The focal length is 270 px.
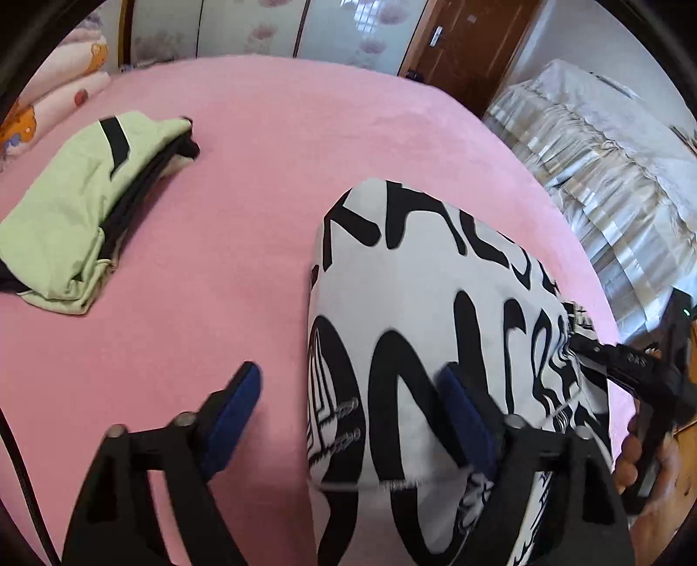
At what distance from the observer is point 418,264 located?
0.142 m

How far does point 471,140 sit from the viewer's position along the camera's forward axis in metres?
0.550

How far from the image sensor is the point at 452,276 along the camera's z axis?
146 millimetres

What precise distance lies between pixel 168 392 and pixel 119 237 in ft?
0.504

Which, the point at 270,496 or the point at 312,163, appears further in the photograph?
the point at 312,163

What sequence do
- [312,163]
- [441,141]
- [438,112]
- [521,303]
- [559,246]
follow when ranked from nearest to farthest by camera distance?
[521,303] → [312,163] → [559,246] → [441,141] → [438,112]

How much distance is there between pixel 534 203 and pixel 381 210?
1.573ft

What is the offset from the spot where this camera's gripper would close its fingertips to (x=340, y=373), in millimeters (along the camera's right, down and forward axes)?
(-3, 2, -8)

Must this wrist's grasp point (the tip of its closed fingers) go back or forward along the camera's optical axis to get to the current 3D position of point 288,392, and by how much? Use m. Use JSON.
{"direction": "forward", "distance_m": 0.036}

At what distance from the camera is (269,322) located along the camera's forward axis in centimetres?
18.9

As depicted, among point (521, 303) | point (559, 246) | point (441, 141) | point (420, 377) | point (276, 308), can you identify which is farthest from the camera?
point (441, 141)

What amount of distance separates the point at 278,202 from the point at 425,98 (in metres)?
0.837

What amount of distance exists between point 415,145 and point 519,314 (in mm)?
396

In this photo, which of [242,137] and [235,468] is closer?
[235,468]

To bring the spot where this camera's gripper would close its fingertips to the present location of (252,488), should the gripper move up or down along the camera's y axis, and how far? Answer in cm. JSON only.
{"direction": "down", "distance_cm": 8.3}

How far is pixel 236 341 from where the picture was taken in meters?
0.175

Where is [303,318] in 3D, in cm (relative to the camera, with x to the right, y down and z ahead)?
(-3.3, 1.7, 19.8)

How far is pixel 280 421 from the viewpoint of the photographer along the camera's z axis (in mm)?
155

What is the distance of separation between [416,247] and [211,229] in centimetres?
18.4

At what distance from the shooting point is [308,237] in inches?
9.55

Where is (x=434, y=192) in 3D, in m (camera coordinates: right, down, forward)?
(0.121, -0.144, 0.342)

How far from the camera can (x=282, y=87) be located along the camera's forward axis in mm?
505

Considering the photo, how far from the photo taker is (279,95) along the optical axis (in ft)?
1.535

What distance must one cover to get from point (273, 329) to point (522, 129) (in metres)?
1.549

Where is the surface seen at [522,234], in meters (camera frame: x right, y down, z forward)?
(0.273, -0.095, 0.349)

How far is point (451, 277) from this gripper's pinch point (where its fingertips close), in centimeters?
7.6

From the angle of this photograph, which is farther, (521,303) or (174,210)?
(174,210)
